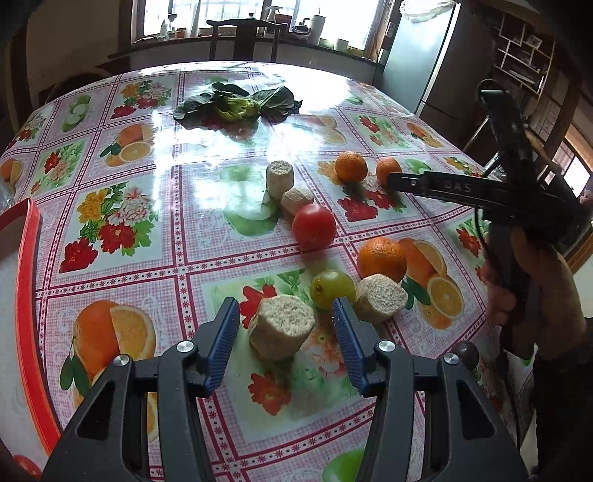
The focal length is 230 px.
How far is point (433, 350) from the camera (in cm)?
13.0
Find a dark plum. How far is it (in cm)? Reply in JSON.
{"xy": [466, 354], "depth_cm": 11.0}
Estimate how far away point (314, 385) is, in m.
0.11
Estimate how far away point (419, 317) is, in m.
0.15
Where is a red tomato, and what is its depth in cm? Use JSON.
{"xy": [314, 227], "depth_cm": 15.1}
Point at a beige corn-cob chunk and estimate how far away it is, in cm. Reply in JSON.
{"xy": [281, 326], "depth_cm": 9.4}
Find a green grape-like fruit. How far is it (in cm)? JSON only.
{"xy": [332, 284], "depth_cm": 12.9}
